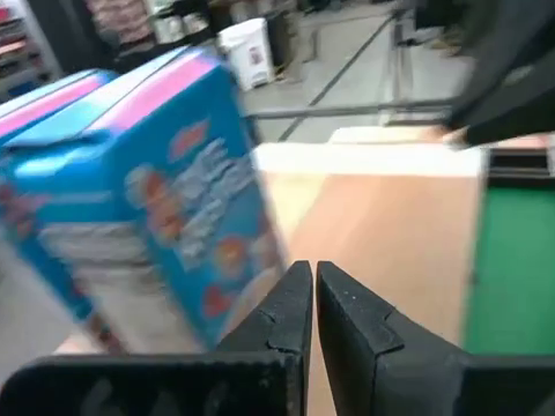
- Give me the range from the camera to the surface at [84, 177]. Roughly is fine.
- Looks like 9 cm.
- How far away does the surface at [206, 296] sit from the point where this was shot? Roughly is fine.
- 13 cm or so.
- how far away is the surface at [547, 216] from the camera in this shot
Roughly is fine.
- Around 40 cm.
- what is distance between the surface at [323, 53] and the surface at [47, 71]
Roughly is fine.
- It's about 304 cm.
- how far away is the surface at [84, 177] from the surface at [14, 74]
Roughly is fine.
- ~482 cm
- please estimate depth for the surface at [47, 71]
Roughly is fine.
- Close to 409 cm.
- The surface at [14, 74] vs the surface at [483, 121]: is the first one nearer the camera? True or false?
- false
